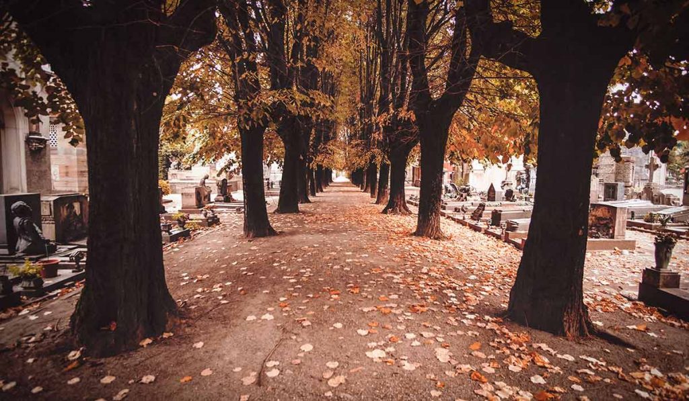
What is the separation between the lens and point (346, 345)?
3.67 metres

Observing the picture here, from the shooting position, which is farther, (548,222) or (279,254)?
(279,254)

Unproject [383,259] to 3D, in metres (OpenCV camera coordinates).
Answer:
(0.83, 1.25, 6.95)

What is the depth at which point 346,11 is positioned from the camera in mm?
12906

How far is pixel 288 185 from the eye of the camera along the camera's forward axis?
1438cm

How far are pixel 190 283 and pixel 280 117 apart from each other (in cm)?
605

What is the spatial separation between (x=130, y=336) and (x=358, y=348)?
252cm

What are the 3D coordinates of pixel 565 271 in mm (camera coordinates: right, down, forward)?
(2639, 852, 3926)

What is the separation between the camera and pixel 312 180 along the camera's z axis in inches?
1009

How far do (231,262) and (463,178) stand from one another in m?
30.9

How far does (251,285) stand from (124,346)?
7.01 ft

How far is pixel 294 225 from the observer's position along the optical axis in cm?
1147

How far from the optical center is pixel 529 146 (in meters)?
5.73

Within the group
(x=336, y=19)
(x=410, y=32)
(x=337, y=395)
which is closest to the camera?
(x=337, y=395)

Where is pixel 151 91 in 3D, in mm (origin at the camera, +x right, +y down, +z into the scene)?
(-2176, -1230, 3711)

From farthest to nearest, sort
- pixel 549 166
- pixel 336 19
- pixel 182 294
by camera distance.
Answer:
pixel 336 19 → pixel 182 294 → pixel 549 166

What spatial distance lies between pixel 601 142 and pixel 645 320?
2617 mm

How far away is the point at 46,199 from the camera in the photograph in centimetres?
916

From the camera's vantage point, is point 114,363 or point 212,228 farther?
point 212,228

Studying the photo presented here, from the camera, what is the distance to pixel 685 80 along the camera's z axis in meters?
3.51

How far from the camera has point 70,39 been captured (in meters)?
3.31

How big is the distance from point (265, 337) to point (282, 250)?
12.9 ft

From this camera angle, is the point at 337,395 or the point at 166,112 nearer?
the point at 337,395
